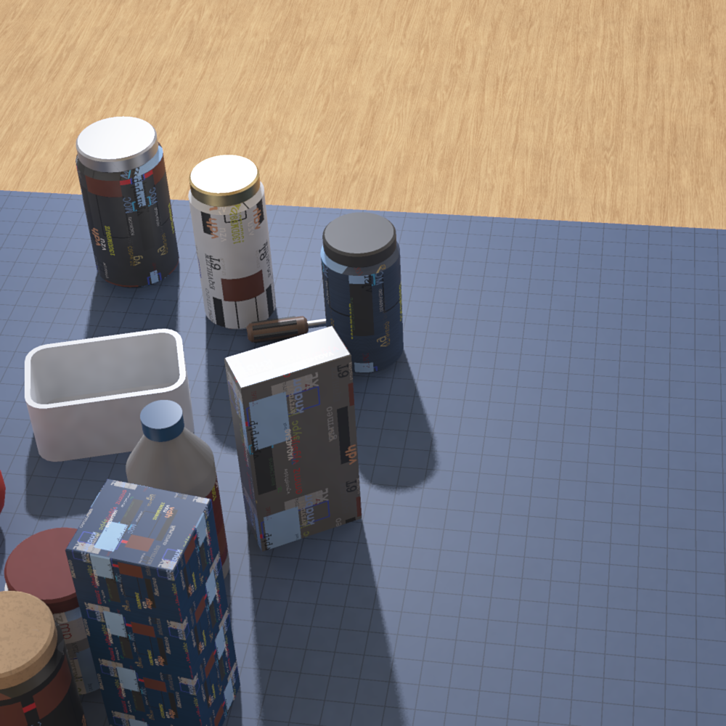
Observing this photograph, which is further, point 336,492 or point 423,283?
point 423,283

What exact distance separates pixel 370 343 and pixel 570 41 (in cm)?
198.2

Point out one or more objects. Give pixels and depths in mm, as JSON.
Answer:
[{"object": "box", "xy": [295, 436], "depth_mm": 1161}]

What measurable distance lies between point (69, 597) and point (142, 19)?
8.044 ft

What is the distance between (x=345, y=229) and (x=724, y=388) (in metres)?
0.35

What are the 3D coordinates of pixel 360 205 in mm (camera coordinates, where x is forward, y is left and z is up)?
(2778, 5, 281)

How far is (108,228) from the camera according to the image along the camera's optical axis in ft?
4.71

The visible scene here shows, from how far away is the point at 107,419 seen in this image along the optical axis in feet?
4.23

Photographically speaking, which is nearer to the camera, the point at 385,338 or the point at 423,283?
the point at 385,338

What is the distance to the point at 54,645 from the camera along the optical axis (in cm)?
101.4

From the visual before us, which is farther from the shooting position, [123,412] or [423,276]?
[423,276]

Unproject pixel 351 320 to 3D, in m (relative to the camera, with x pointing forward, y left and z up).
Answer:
(1.332, 0.010, 0.036)

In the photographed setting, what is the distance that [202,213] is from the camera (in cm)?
134.6

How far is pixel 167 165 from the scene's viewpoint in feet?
9.52

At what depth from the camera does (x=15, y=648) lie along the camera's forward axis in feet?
3.28

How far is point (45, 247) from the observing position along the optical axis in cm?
154.0

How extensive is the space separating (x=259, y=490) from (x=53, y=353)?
0.26 meters

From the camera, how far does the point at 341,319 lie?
1.34m
